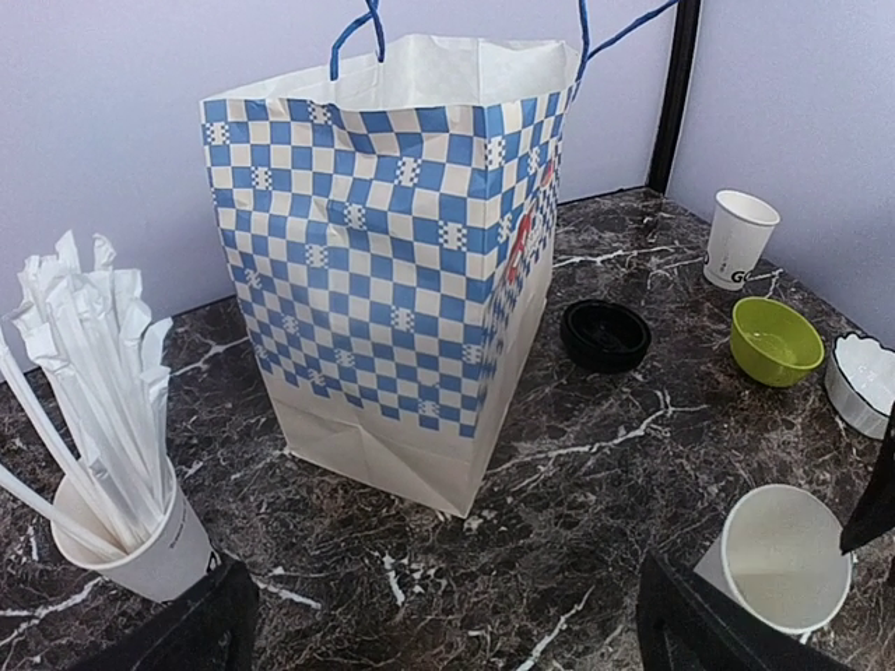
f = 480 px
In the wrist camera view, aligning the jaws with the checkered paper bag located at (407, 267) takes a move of 1.6 centimeters to the left and 3.0 centimeters up.
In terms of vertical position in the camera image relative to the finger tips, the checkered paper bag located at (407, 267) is further up.
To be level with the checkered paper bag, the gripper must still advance 14.0 centimeters.
